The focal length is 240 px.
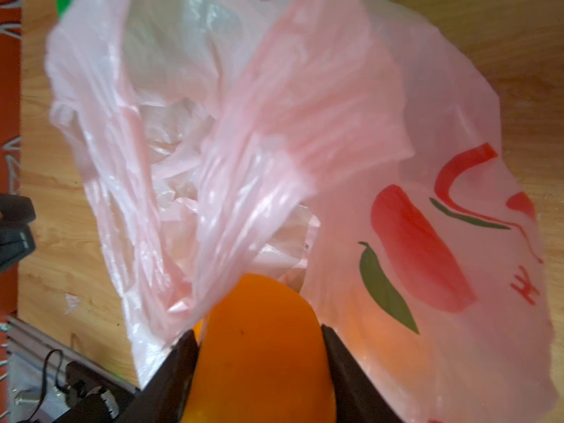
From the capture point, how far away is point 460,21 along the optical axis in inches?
7.60

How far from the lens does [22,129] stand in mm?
383

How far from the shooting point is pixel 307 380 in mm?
76

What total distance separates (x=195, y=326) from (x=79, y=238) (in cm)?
38.7

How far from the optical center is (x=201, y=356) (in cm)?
7.4

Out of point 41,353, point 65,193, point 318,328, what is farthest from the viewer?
point 41,353

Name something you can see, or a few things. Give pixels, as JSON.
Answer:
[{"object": "orange", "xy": [258, 311]}]

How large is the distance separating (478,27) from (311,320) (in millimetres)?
238

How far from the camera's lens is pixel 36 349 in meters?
0.396

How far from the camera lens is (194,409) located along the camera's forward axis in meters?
0.065

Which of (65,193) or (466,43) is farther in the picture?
(65,193)

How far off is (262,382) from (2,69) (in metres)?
0.668

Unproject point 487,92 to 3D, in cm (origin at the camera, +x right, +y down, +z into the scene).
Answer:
(15.2, -8.4, 19.1)

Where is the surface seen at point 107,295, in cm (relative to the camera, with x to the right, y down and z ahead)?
(-26.1, 11.7, 33.1)

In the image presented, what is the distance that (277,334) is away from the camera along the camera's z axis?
0.268 ft

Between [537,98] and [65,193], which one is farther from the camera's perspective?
[65,193]

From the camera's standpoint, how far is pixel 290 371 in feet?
0.246

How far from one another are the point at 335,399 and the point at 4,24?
2.346ft
